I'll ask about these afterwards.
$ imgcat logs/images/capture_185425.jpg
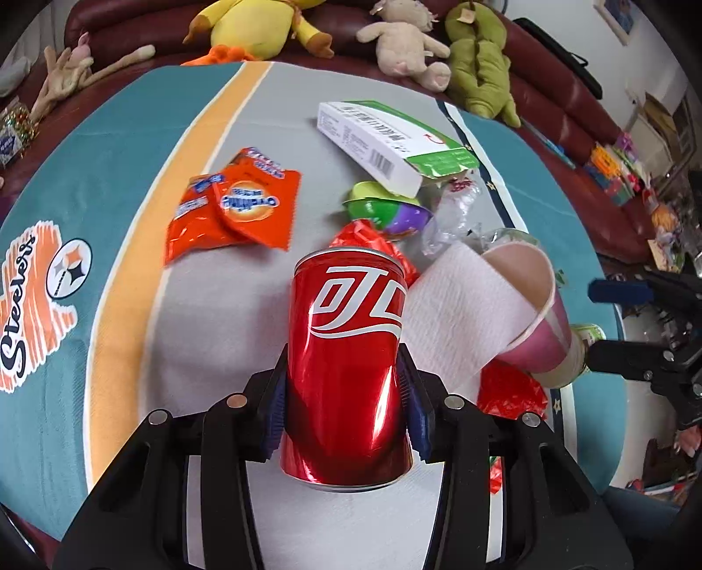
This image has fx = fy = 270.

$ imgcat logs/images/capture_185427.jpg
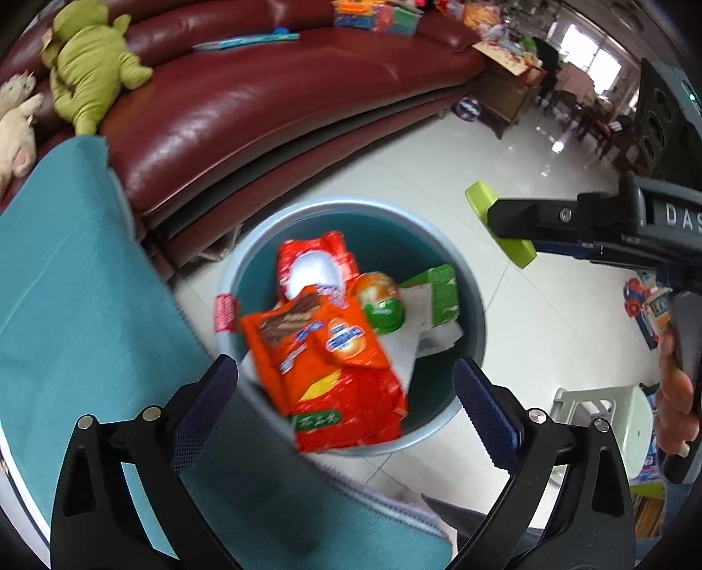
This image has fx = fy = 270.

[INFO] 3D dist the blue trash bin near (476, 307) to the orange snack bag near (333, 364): 13.9 cm
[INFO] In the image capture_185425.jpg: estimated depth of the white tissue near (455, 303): 14.1 cm
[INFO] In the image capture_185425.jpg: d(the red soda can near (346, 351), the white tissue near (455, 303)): 7.9 cm
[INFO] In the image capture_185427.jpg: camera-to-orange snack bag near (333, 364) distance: 19.1 cm
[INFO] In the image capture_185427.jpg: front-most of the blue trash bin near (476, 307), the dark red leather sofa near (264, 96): the blue trash bin
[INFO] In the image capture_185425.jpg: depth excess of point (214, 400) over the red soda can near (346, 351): 3.4 cm
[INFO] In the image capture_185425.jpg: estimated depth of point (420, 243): 20.5 cm
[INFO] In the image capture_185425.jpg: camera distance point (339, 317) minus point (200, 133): -12.5 cm
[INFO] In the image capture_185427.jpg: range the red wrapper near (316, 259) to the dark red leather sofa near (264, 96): 36.8 cm
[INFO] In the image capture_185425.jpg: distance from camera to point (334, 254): 10.9 cm
